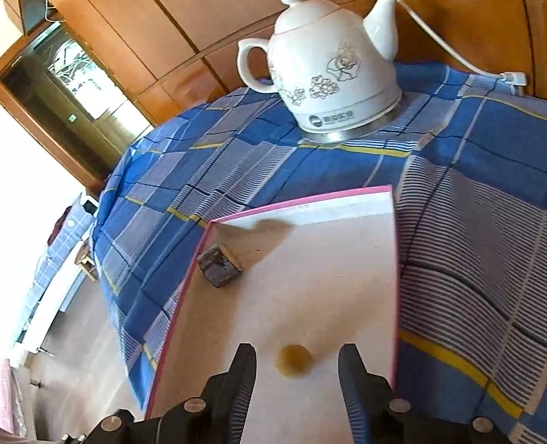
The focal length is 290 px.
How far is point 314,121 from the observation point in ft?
1.102

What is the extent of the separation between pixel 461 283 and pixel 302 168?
0.224 meters

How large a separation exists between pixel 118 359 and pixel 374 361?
1.442m

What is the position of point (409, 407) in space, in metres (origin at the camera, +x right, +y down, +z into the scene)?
(0.041, 0.054, 0.064)

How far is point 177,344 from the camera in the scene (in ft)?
0.755

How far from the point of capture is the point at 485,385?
0.336ft

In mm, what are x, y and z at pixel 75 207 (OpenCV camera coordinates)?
(-1540, -191, 1837)

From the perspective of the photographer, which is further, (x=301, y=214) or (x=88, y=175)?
(x=88, y=175)

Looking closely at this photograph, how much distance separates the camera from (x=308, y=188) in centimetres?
29.8

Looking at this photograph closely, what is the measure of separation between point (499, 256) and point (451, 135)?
14.9cm

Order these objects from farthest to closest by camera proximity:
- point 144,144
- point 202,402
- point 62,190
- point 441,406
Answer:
point 62,190, point 144,144, point 441,406, point 202,402

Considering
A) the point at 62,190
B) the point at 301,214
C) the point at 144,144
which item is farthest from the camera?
the point at 62,190

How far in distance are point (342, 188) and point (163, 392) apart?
254 mm

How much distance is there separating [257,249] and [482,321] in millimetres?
207

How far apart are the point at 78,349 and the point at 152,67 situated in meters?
1.735

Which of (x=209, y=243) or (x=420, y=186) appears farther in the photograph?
(x=209, y=243)

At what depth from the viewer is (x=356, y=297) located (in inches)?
7.51

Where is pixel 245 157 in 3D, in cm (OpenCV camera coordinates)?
(-4.1, -9.5, 41.0)

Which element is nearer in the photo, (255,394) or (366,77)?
(255,394)

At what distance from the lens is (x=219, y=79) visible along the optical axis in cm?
76.4

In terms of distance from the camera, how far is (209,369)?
0.701ft

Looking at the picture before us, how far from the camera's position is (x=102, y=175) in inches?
143.00

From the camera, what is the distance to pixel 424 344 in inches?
5.33
